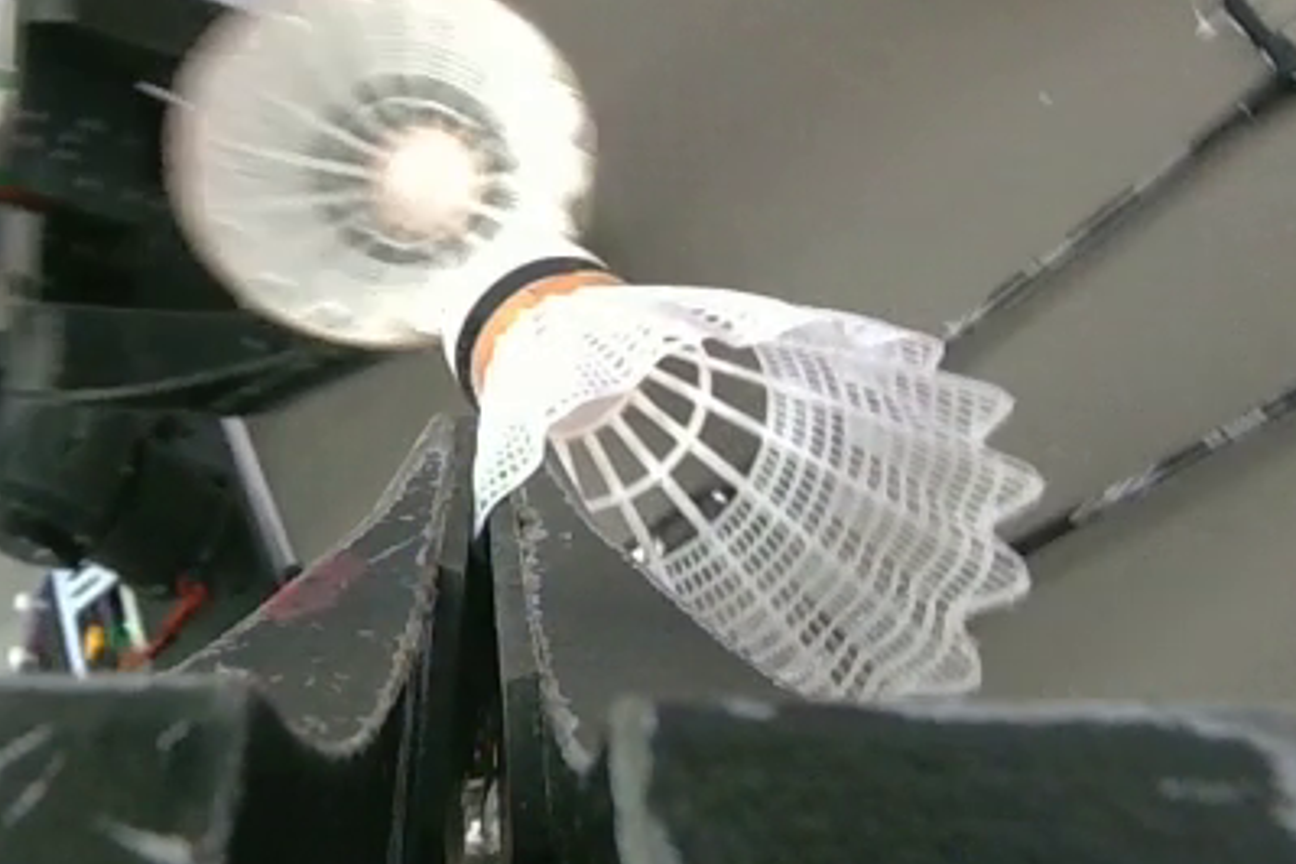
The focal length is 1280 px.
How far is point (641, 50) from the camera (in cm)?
64.0
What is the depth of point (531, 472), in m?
0.121
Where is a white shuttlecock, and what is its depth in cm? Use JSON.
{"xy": [378, 118], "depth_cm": 22.2}
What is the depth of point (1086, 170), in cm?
48.9
